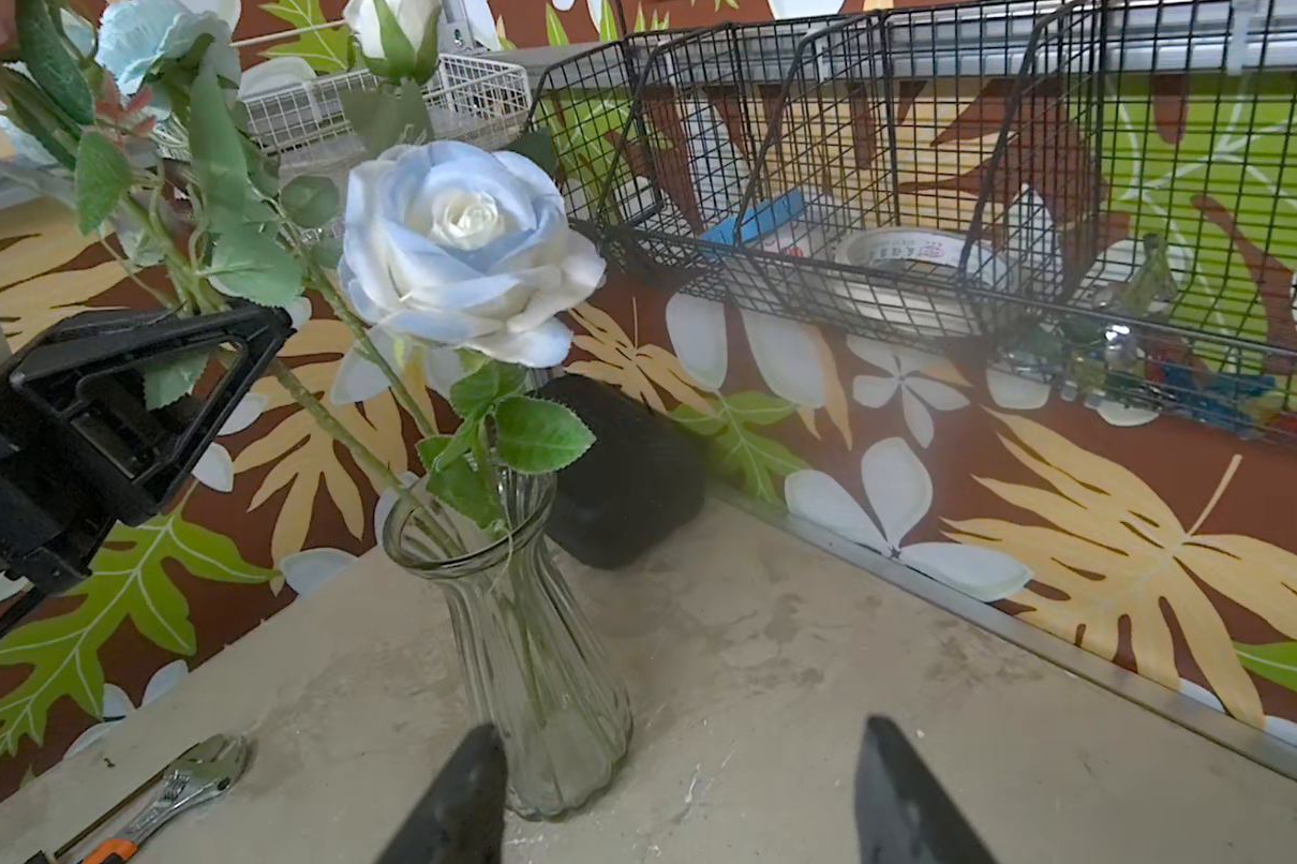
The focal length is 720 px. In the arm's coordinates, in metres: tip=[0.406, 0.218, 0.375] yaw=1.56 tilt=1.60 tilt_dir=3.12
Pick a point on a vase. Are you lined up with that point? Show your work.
Vase: at (540, 666)
Spot straight below the gripper: below the image
Gap right in the image: about -0.119 m
Gap up in the image: about 0.244 m
Image right, in the arm's axes = (cos(yaw), sin(yaw)) = (cos(1.56), sin(1.56)) = (0.011, 1.000)
Image up, in the arm's axes = (-sin(yaw), cos(yaw)) = (-1.000, 0.011)
Move = gap right * image right + gap up * image up = -0.119 * (0.011, 1.000) + 0.244 * (-1.000, 0.011) = (-0.245, -0.116) m
New position = tip + move = (0.406, 0.218) + (-0.245, -0.116) = (0.161, 0.102) m
Length of the move = sqrt((-0.245)^2 + (-0.116)^2) = 0.271 m
Lined up (within 0.02 m)? 0.271 >= 0.02, so no
